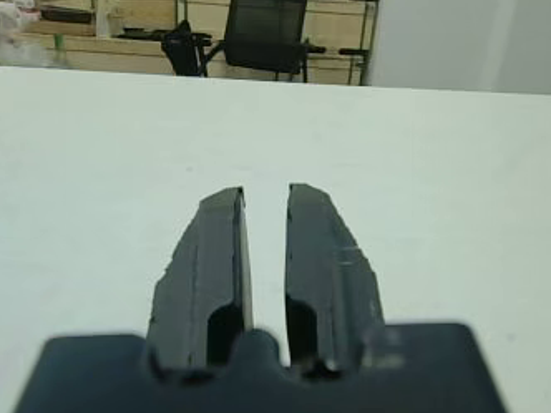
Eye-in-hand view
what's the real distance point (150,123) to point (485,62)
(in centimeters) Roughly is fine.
272
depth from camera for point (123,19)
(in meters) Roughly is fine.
2.92
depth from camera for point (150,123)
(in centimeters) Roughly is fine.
47
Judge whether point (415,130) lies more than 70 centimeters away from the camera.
no
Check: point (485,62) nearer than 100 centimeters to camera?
no
